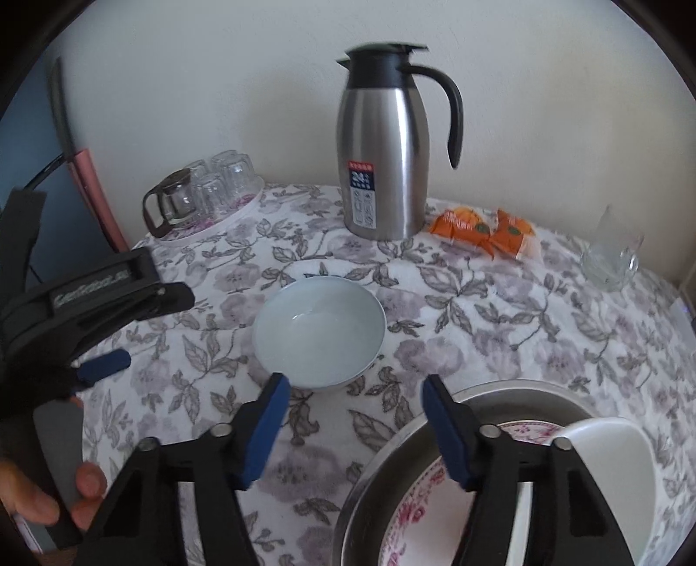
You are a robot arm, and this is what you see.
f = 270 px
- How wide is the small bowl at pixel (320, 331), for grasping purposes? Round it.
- approx. 11 cm
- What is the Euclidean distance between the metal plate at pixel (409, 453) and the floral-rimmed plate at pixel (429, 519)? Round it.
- approx. 5 cm
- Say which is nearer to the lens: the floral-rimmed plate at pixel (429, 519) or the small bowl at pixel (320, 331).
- the floral-rimmed plate
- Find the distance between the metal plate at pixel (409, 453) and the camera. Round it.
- approx. 14 cm
